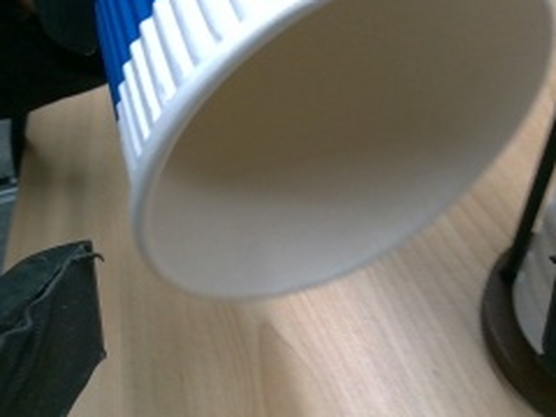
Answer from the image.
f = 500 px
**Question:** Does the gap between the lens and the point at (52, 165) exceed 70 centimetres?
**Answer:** no

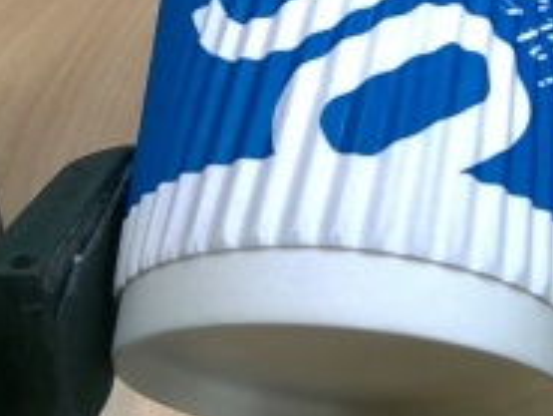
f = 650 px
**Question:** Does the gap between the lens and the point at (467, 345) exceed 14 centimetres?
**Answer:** no

